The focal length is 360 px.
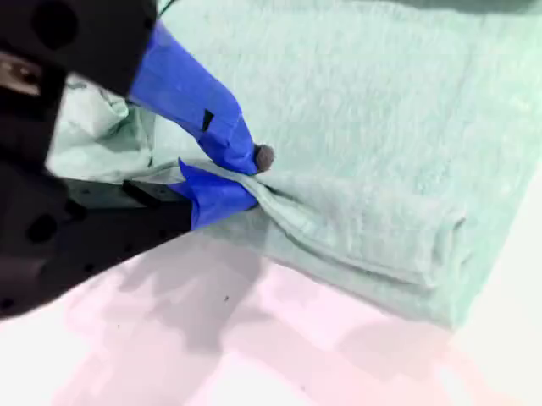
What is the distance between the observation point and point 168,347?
162mm

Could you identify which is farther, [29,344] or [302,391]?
[29,344]

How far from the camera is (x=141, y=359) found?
0.166 meters

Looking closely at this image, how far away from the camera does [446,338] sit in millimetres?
119

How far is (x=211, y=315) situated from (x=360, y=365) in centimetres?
6.5

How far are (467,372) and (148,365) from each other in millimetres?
129

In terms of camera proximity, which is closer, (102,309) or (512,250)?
(512,250)

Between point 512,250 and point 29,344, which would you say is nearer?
point 512,250

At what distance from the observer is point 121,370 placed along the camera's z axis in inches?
6.66

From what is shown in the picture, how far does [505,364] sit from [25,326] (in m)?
0.225

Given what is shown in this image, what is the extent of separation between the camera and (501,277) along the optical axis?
11.4 centimetres

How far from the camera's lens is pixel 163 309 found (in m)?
0.168

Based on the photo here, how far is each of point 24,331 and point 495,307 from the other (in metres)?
0.226

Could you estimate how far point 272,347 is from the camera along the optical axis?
0.143 metres

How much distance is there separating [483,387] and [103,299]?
6.53 inches

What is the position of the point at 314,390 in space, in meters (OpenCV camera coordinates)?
(0.009, 0.077, 0.132)

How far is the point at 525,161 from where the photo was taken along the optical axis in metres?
0.111

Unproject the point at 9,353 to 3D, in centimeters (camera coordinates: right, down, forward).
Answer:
(-14.9, 9.3, 20.0)

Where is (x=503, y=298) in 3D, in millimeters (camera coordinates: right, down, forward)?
(66, 35, 115)

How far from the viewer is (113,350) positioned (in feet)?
0.570
